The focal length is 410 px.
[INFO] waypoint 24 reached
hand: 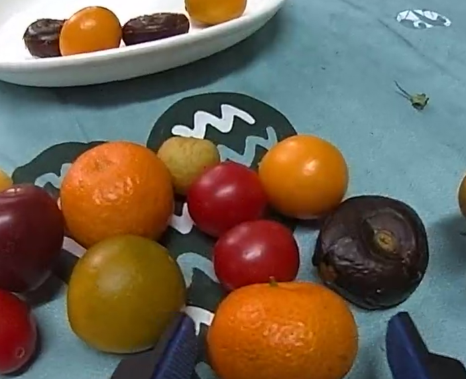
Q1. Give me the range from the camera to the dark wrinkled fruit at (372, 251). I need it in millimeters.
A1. approximately 139 mm

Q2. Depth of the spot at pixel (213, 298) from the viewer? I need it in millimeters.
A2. approximately 151 mm

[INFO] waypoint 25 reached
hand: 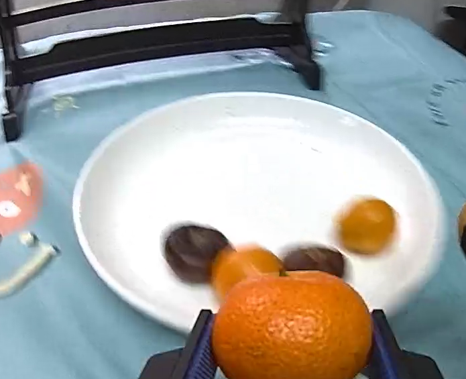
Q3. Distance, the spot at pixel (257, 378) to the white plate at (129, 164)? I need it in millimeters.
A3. approximately 248 mm

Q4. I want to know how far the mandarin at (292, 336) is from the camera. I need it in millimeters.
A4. approximately 98 mm

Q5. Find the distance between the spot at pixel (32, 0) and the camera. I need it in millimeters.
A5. approximately 882 mm

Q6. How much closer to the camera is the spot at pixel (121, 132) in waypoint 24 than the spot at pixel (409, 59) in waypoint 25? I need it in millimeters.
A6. 317 mm

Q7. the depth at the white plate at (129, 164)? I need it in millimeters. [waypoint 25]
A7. approximately 320 mm

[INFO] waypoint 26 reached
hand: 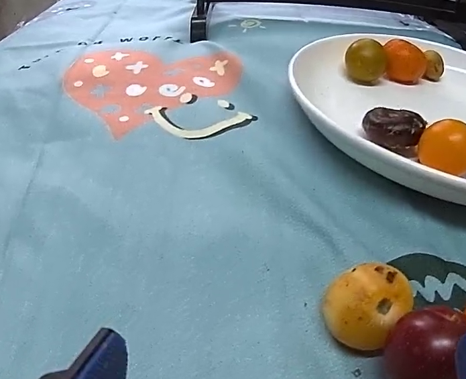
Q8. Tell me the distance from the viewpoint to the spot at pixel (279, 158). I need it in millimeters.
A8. approximately 261 mm

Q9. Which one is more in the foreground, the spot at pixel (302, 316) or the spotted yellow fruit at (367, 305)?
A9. the spotted yellow fruit at (367, 305)

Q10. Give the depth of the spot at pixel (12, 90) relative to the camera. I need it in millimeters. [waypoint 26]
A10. approximately 319 mm

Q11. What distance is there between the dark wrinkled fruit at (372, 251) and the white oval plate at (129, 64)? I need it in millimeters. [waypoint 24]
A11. approximately 150 mm

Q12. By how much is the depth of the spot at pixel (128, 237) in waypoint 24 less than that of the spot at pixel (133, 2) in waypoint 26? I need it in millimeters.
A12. 413 mm

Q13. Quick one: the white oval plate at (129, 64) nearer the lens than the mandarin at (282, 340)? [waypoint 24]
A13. no

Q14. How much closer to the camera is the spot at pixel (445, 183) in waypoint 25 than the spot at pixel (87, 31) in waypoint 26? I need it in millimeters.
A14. 116 mm

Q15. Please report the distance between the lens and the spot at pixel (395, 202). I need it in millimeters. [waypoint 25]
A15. approximately 301 mm

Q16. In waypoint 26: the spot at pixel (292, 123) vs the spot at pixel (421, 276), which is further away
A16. the spot at pixel (292, 123)

